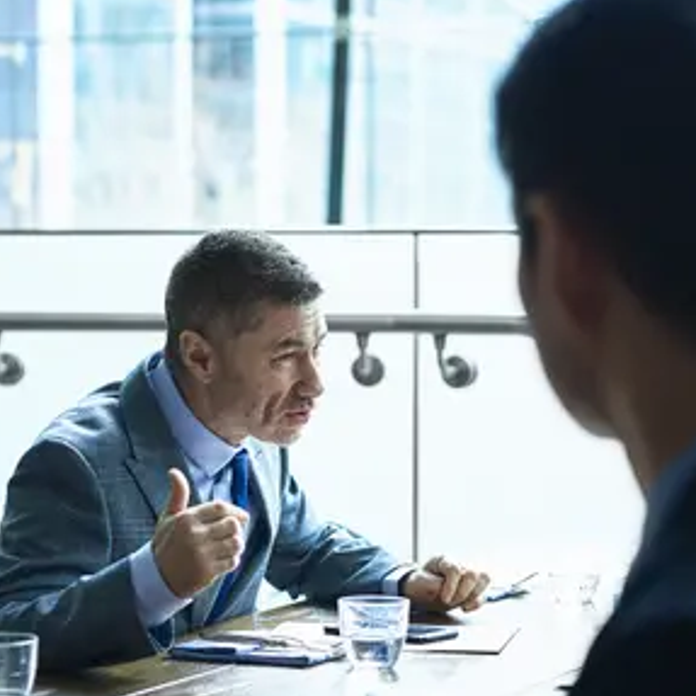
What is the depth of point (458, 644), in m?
3.004
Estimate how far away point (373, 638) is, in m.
2.658
